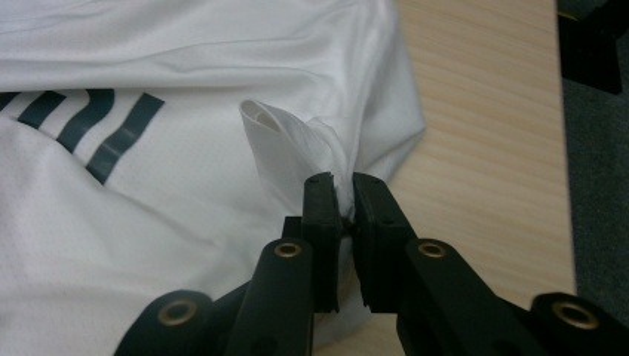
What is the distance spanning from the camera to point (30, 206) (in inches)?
4.11

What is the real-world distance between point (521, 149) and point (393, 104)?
0.075m

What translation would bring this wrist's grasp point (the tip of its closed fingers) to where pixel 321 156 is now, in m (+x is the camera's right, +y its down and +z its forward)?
(-0.006, -0.015, 0.013)

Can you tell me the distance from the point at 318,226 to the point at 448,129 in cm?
12.2

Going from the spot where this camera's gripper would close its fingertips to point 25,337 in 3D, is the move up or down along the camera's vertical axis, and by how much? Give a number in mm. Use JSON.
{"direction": "down", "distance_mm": 41}

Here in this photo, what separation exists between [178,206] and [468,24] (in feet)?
0.652

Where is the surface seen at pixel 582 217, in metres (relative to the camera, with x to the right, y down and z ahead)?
(0.628, 0.093, 0.749)

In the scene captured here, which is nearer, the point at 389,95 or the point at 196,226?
the point at 196,226

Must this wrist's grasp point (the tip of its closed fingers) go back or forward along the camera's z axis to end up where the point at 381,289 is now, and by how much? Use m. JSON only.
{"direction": "back", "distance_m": 0.036}

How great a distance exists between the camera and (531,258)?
0.487 feet

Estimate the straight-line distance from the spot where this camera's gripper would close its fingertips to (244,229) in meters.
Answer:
0.038

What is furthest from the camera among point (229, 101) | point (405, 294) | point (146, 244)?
point (229, 101)

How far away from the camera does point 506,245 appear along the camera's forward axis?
0.149 metres

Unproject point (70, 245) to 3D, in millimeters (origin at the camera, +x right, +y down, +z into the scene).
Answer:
(-77, 21, 101)

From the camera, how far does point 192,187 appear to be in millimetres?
124

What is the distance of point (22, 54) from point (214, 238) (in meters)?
0.119

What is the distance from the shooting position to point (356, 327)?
0.348ft

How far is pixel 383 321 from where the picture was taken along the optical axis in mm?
110

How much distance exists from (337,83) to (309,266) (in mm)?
114

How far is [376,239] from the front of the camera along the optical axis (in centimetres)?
7.4

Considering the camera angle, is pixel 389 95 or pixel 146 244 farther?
pixel 389 95

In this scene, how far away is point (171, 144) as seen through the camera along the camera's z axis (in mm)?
133

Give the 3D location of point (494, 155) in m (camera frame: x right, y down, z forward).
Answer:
(0.094, -0.012, 0.167)

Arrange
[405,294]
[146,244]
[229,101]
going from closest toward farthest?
[405,294]
[146,244]
[229,101]

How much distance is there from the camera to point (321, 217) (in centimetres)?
7.8

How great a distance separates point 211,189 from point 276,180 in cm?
2.6

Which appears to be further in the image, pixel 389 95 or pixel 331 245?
pixel 389 95
